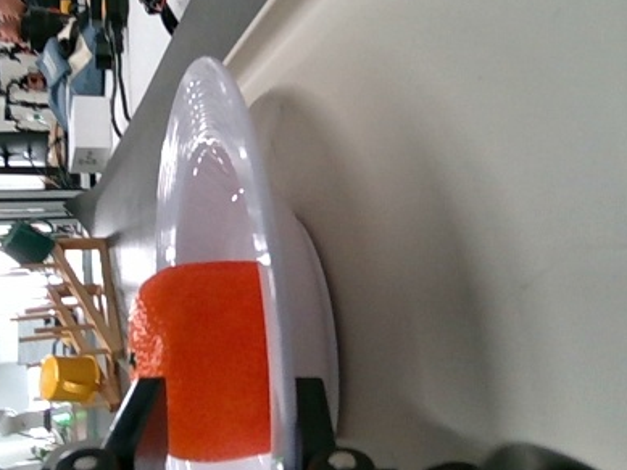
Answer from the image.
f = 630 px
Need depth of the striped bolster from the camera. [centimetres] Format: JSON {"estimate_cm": null}
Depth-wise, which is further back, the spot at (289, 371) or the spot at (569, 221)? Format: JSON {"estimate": "spot at (289, 371)"}
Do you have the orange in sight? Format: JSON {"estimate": true}
